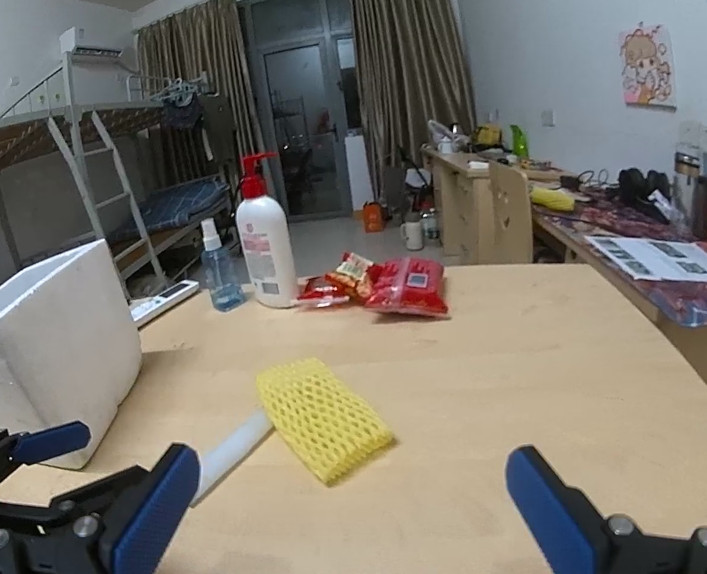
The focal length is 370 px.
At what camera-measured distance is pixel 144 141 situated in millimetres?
3358

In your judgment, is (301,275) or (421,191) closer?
(301,275)

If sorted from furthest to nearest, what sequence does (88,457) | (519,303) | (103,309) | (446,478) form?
(519,303) → (103,309) → (88,457) → (446,478)

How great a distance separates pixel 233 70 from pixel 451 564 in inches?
155.87

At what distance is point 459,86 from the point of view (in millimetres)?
3028

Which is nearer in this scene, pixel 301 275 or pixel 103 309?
pixel 103 309

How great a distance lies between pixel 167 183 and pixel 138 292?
208.5cm

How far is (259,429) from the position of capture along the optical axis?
266 millimetres

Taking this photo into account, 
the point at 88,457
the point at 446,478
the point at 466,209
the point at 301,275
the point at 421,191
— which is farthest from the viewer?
the point at 421,191

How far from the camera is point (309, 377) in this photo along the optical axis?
11.45 inches

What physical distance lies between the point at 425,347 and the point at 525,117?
224.7cm

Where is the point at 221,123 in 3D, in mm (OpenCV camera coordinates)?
(-1227, -1586, 3080)

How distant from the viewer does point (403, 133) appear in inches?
129.88

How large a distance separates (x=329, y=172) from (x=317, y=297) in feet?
11.47

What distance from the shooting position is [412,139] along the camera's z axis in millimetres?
3329

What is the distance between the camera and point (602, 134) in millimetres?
1172

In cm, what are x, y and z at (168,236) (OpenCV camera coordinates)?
(-138.1, -42.1, 249.4)

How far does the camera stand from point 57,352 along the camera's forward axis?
9.21 inches

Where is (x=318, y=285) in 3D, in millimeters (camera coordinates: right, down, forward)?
(-45, -2, 474)

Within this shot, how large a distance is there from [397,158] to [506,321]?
3.23 meters

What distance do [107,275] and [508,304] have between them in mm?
453

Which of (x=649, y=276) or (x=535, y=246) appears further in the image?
(x=535, y=246)

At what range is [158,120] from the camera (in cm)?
290.6
